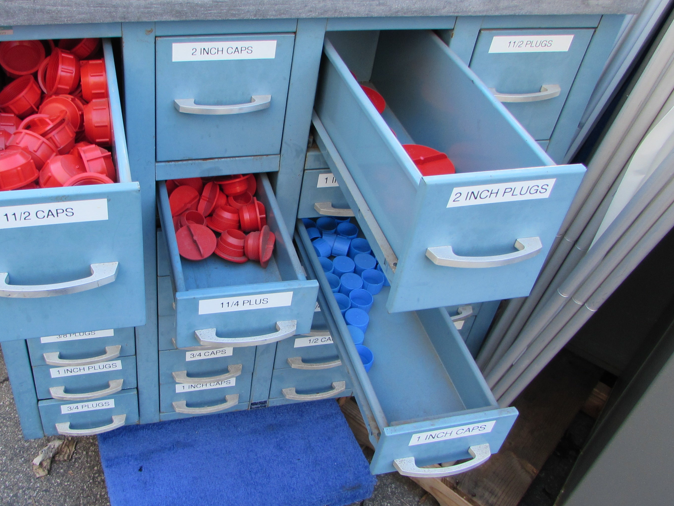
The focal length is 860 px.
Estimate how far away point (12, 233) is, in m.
0.87
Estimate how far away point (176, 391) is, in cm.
140.8
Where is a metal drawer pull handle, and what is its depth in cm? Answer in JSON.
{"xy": [50, 289], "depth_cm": 89.6}
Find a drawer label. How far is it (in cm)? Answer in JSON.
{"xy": [40, 215], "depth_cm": 86.4}
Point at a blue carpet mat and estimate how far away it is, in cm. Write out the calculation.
Position in the image: (228, 474)
Endpoints: (110, 498), (359, 448)
Apparent size = sqrt((359 - 110)^2 + (498 - 448)^2) = 254 px
True size ≈ 41.0 cm
Depth = focal length * true size / apparent size = 860 * 41.0 / 254 = 138.8 cm
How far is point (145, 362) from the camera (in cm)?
134.6
